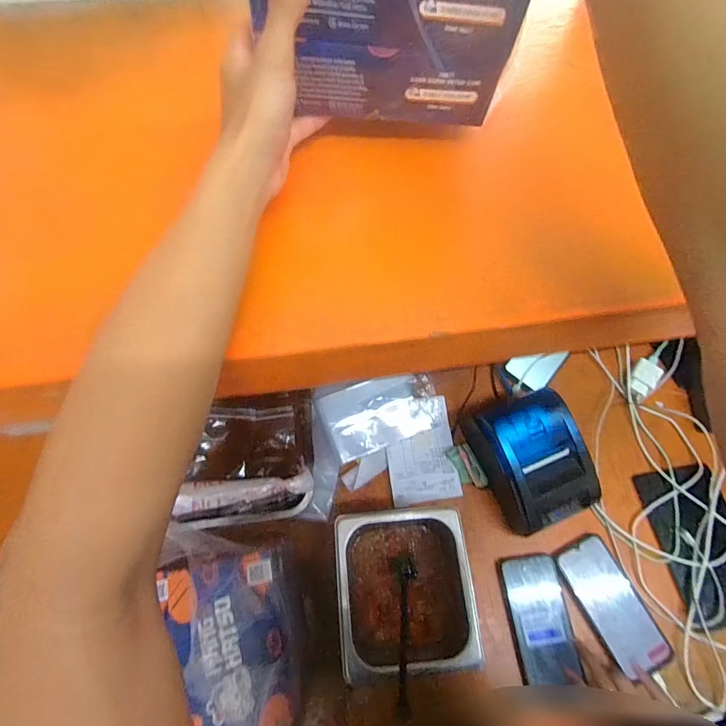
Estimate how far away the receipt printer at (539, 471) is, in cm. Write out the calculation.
Edges: (496, 398), (557, 523)
True size parallel to the image plane ~ 20.0 cm
Size in the image = sqrt((557 - 496)**2 + (523 - 398)**2) = 139 px
Focal length ~ 410 px
Distance from the camera = focal length * true size / size in the image = 410 * 20.0 / 139 = 59.0 cm
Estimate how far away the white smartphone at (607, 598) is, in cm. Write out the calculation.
Edges: (574, 541), (654, 672)
True size parallel to the image plane ~ 21.5 cm
Size in the image = sqrt((654 - 574)**2 + (672 - 541)**2) = 153 px
Distance from the camera = focal length * true size / size in the image = 410 * 21.5 / 153 = 57.6 cm
